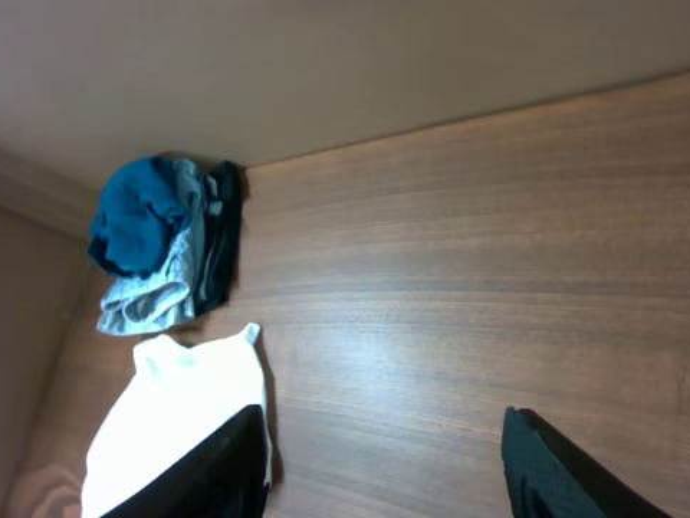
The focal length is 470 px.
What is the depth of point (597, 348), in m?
0.434
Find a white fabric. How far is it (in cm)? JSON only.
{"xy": [193, 386], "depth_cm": 69.8}
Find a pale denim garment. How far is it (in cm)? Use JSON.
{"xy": [148, 304], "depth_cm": 75.1}
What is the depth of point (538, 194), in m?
0.518
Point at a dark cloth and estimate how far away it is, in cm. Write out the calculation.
Pixel: (138, 220)
Endpoints: (105, 270), (171, 165)
Size in the image = sqrt((171 - 105)^2 + (270 - 165)^2) = 124 px
Actual size: about 20.2 cm
Distance from the camera = focal length * actual size / size in the image = 470 * 20.2 / 124 = 76.6 cm
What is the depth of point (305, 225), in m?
0.696
